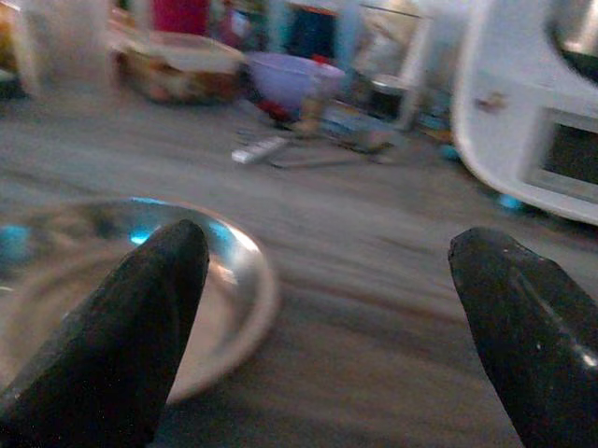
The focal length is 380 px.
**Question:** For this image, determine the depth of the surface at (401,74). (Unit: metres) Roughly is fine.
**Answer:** The surface at (401,74) sits about 0.56 m away.

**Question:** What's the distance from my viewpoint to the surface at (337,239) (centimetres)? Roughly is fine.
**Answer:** It's roughly 27 cm from the lens.

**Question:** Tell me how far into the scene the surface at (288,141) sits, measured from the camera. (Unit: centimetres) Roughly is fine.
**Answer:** Depth: 42 cm.

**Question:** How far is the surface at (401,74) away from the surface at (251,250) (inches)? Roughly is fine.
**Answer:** Roughly 18 in.

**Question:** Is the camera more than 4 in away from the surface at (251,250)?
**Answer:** Yes.

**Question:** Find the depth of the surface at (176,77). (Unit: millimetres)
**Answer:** Approximately 450 mm.

